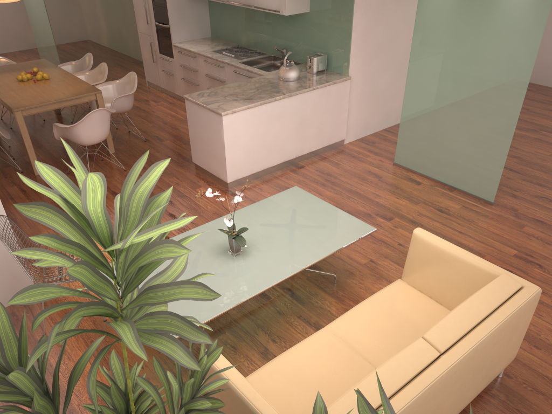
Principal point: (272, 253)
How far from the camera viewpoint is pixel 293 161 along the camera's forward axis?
19.4 ft

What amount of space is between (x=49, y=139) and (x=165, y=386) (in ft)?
19.9

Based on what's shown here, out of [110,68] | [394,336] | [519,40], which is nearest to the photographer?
[394,336]

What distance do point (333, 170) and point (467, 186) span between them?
5.03 feet

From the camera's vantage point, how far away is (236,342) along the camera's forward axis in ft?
11.5

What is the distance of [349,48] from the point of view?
5.67 meters

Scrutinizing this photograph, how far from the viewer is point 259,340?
3507mm

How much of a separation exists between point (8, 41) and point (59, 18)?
1292mm

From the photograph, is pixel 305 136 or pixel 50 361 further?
pixel 305 136

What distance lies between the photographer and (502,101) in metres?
4.55

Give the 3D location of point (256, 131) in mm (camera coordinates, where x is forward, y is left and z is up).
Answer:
(5268, 173, 1350)

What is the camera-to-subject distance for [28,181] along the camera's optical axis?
1.23 meters

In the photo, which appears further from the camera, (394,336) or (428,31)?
(428,31)

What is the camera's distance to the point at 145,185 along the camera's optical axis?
4.85 ft

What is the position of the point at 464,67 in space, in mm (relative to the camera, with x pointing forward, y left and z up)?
(4706, -1904, 1835)

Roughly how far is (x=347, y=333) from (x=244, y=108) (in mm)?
2961

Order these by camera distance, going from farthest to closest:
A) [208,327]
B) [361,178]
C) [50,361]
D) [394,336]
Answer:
[361,178] > [50,361] > [394,336] > [208,327]

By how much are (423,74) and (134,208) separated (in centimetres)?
452

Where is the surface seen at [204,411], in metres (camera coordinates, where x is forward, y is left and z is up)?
(1.73, 0.25, -0.58)

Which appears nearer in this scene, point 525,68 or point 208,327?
point 208,327

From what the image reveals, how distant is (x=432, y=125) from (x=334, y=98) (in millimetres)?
1255

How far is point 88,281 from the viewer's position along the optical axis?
1318 mm

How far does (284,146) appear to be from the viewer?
5.65 m
